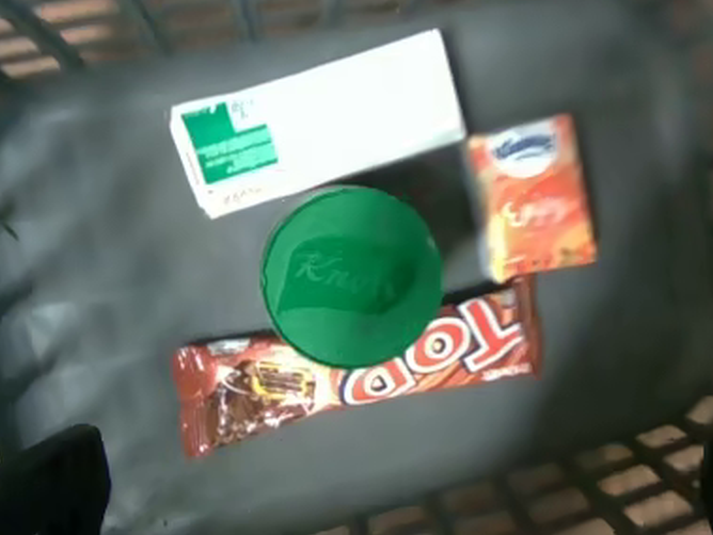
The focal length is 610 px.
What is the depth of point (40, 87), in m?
0.260
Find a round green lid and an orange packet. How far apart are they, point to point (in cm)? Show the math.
Round green lid: at (348, 275), depth ~ 21.0 cm
Orange packet: at (531, 196), depth ~ 28.6 cm
Offset across the image ~ 8.4 cm
Depth offset = 28.6 - 21.0 = 7.6 cm
Distance = sqrt(offset across the image**2 + depth offset**2) = sqrt(8.4**2 + 7.6**2) = 11.3 cm
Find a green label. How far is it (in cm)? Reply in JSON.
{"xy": [234, 149], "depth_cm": 26.5}
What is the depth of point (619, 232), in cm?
32.7
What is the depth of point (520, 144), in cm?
28.6
